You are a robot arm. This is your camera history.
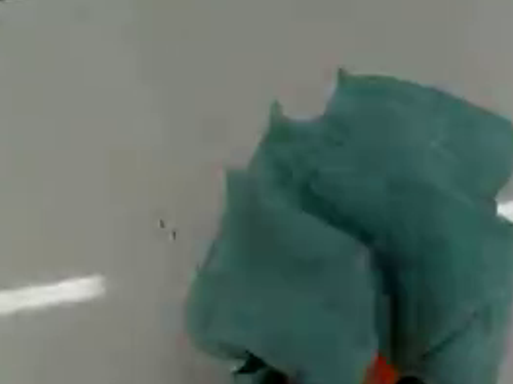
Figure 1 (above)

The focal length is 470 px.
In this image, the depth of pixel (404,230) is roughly 14.2 cm.
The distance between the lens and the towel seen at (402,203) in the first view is 14.4 cm.
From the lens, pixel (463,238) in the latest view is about 13.9 cm away.
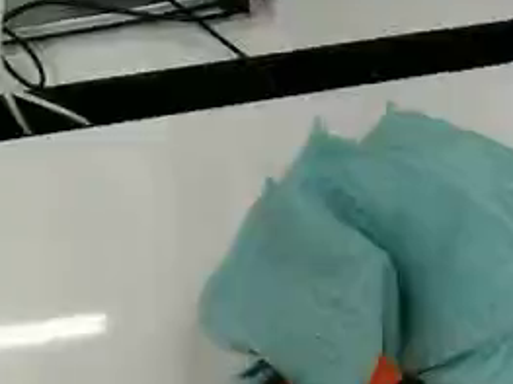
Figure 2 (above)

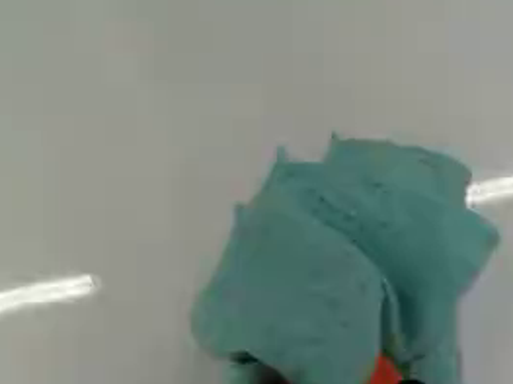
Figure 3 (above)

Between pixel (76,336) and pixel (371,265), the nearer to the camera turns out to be pixel (371,265).
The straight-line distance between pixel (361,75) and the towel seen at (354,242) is 19.6 cm.
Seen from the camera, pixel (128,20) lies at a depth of 35.9 cm.
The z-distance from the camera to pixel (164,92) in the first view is 27.8 cm.
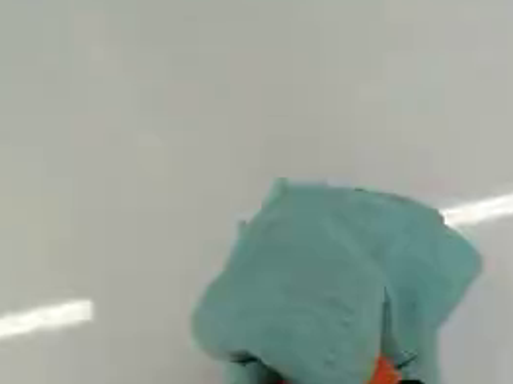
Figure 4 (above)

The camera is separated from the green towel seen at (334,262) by 13.9 cm.
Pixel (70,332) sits 29.1 cm from the camera.
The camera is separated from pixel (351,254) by 14.1 cm.
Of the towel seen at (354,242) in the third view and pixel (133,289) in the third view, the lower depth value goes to the towel seen at (354,242) in the third view.
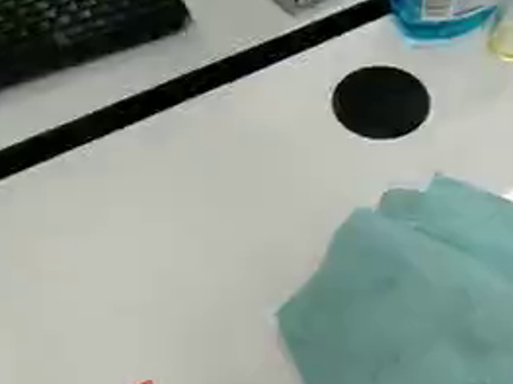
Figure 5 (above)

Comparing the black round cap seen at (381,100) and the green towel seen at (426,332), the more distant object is the black round cap.
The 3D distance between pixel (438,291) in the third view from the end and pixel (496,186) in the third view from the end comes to 15.2 cm.
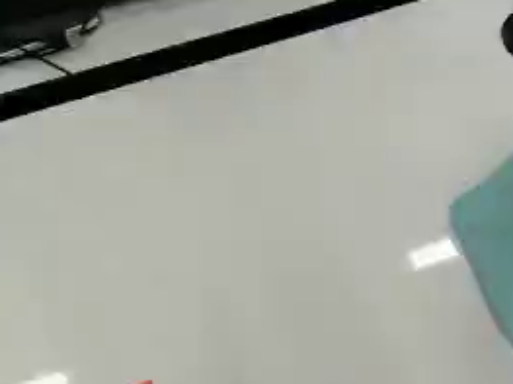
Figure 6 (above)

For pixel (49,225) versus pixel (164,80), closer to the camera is pixel (49,225).
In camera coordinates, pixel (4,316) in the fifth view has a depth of 37.2 cm.
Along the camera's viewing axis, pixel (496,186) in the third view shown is 26.2 cm out.
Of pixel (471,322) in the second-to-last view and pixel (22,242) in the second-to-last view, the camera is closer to pixel (471,322) in the second-to-last view.
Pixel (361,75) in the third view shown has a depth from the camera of 31.1 cm.
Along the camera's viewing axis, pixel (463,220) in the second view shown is 14.1 cm out.
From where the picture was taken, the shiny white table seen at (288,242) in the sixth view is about 36.7 cm away.
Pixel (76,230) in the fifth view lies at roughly 40.9 cm from the camera.
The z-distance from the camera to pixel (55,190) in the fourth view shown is 34.6 cm.
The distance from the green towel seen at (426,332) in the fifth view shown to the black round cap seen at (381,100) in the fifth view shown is 25.2 cm.
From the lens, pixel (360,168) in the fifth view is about 40.2 cm away.
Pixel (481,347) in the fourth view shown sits 24.5 cm from the camera.
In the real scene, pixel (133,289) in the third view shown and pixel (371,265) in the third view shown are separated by 17.1 cm, point to point.
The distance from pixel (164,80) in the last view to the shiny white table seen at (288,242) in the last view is 21.0 cm.
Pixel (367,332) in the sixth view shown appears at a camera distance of 31.4 cm.
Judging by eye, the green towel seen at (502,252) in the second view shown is 13.6 cm from the camera.
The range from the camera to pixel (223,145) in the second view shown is 26.8 cm.
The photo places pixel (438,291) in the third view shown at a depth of 14.0 cm.
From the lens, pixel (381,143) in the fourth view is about 32.4 cm away.
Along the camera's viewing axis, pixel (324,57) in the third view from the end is 36.8 cm out.
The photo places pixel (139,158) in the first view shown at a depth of 26.1 cm.
